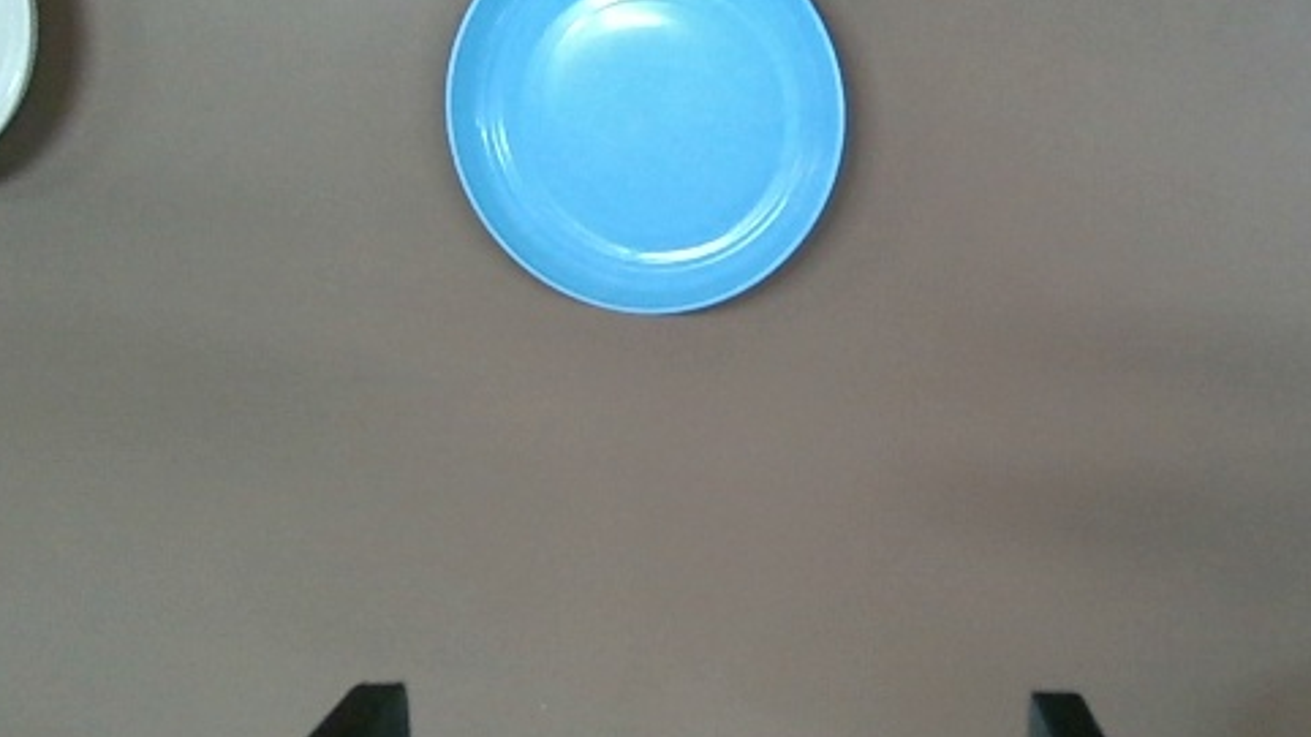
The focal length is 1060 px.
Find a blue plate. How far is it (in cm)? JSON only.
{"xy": [643, 77], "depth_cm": 53.3}
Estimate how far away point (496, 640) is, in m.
0.62
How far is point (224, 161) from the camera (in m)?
0.56
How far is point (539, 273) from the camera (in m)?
0.54
